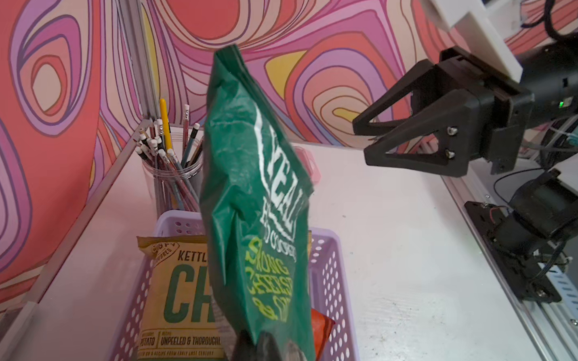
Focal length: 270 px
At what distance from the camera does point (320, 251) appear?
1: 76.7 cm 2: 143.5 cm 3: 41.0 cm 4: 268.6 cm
3
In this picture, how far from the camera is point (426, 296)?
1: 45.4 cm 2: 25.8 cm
1
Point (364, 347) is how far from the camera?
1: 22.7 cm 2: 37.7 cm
2
